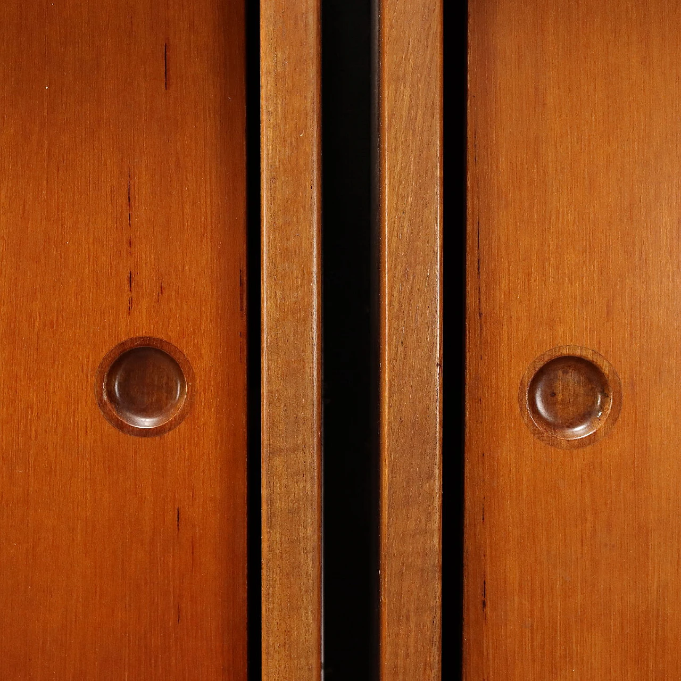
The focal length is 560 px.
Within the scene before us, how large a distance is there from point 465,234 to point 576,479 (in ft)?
0.55

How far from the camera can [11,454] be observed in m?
0.35

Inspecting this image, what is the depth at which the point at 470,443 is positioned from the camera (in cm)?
35

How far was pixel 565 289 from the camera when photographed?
349mm

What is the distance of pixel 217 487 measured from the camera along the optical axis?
1.16ft

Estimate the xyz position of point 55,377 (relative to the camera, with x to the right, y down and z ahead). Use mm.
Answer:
(-178, 23, 352)

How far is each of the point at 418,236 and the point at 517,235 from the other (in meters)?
0.08

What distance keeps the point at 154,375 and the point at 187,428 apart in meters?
0.04

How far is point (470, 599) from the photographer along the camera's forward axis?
1.15 ft

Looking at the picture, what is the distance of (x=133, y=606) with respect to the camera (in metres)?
0.35

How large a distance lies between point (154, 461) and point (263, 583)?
4.0 inches

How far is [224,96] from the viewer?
1.15 ft

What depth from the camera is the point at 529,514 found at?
35 centimetres

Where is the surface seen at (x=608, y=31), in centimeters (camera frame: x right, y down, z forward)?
(17, -19, 35)

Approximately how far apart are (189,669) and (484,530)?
0.20 meters

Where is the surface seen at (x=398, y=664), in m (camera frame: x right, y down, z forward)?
(0.03, 0.18, 0.31)

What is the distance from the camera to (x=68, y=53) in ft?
1.15

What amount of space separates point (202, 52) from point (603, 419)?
13.3 inches
